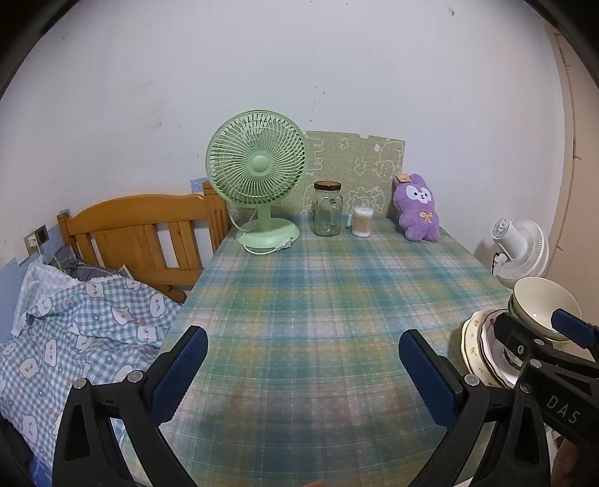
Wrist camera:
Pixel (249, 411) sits 21 centimeters from the camera.
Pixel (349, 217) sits 63 centimeters from the camera.
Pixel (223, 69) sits 48 centimeters from the camera.
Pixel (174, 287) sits 84 centimeters from the camera.
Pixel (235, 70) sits 48 centimeters from the camera.
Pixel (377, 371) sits 26 centimeters from the camera.
